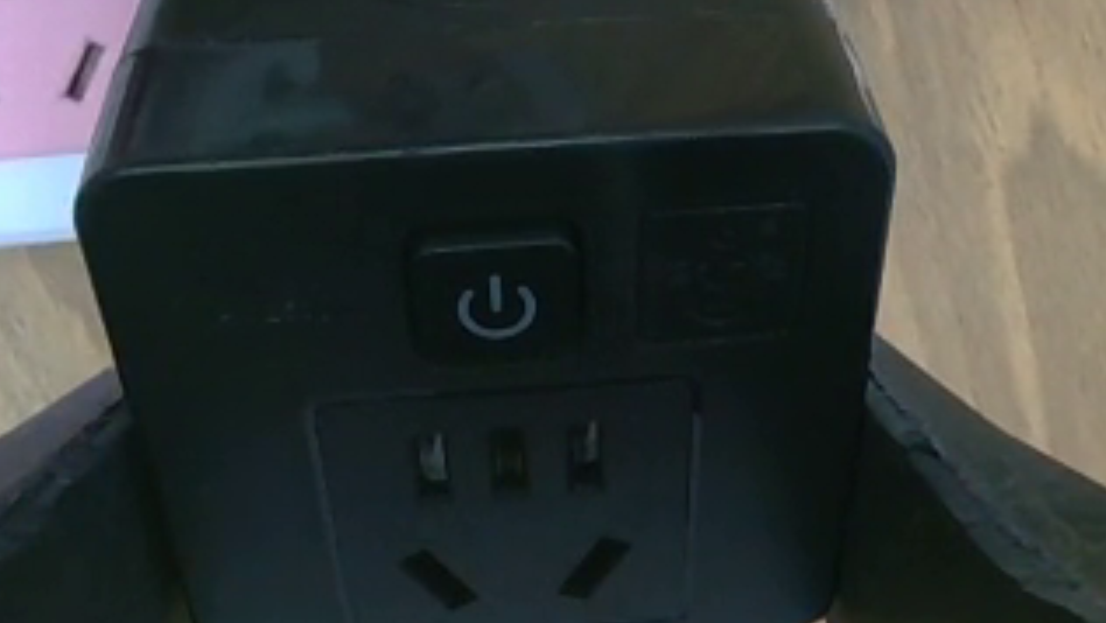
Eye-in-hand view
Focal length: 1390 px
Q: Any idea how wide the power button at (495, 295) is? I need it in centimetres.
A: Somewhere near 1.3 centimetres.
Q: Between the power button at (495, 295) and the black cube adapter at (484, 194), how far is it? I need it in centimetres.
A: Around 0.9 centimetres.
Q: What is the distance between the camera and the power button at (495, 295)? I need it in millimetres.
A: Its depth is about 104 millimetres.
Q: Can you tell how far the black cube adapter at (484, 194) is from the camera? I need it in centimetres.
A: Around 9.9 centimetres.
